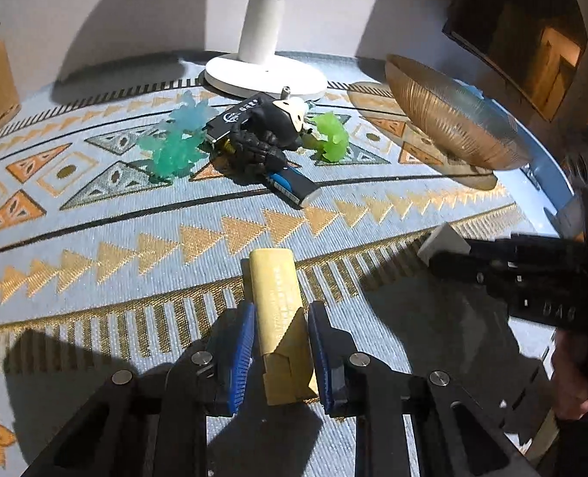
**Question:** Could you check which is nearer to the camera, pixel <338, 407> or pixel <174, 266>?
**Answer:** Pixel <338, 407>.

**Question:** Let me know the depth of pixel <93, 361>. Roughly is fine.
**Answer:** 0.09 m.

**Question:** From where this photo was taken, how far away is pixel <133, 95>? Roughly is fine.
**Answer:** 0.23 m.

